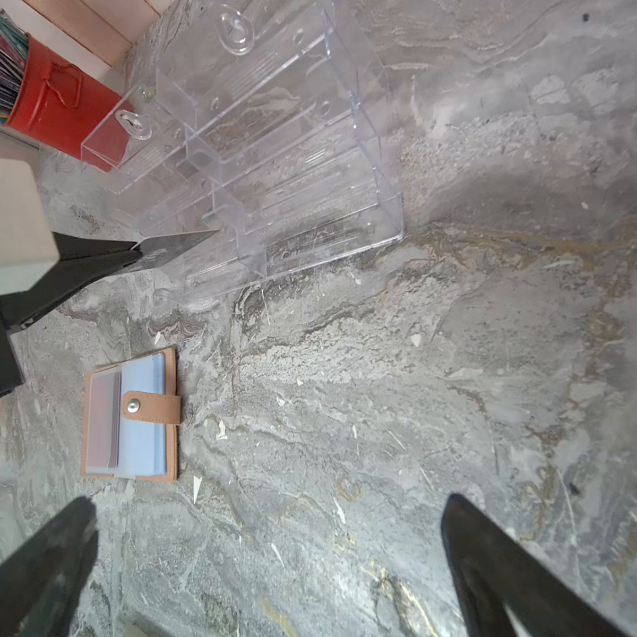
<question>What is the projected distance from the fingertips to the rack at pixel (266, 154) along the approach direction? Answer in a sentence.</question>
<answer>Along where the gripper points, the separation between its tips and the rack at pixel (266, 154) is 24.6 centimetres.</answer>
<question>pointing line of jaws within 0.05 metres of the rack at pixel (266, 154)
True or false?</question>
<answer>False</answer>
